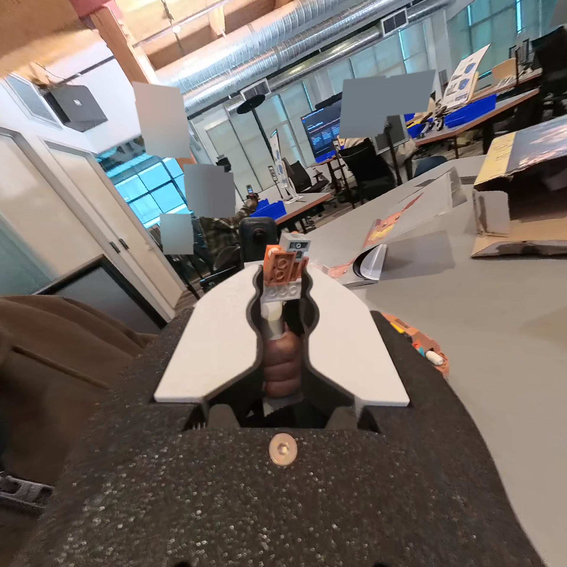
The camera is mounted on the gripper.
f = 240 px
> The spot at pixel (x=236, y=374) is how far from the camera?
0.07 meters or so.
> What's the straight distance from the spot at pixel (x=338, y=35) over to the spot at pixel (x=66, y=39)?
Close to 4.52 meters.
> how far away is the spot at pixel (x=485, y=61) from the camera in this shot
Roughly 4.68 meters.
> Next, the distance between the spot at pixel (x=335, y=300) and the spot at pixel (x=272, y=33).
About 5.36 meters, straight-line.
> Let me know whether the spot at pixel (x=231, y=249) is farther from the camera than 0.3 meters. Write 1 for yes and 0 for no.
1
> please estimate depth for the spot at pixel (x=66, y=39)
Looks like 2.23 meters.
> ok so the spot at pixel (x=335, y=300) and the spot at pixel (x=272, y=33), which one is further away from the camera in this shot
The spot at pixel (x=272, y=33) is the more distant one.
> Depth to the spot at pixel (x=338, y=35), please.
Its depth is about 4.50 meters.
